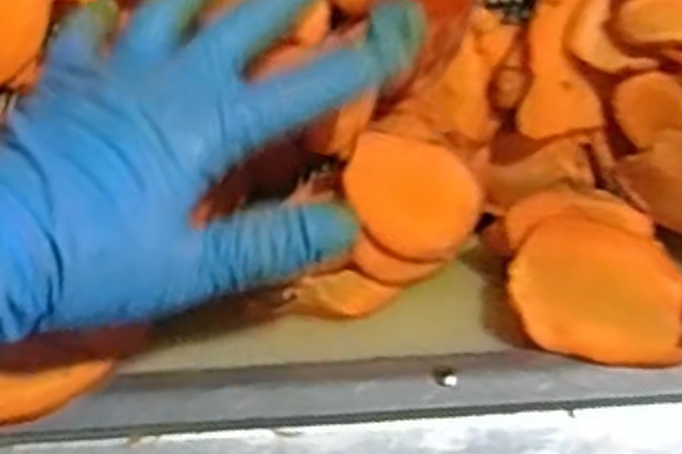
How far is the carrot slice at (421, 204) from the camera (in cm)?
41.3
